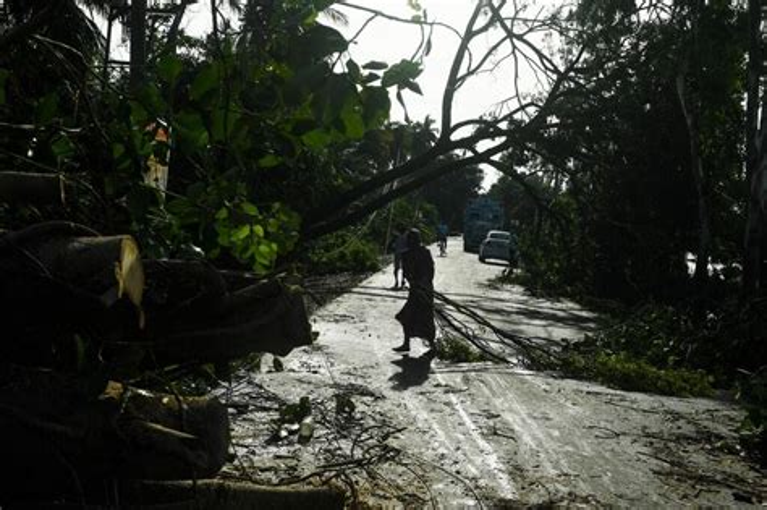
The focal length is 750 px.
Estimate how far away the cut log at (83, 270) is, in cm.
228.3
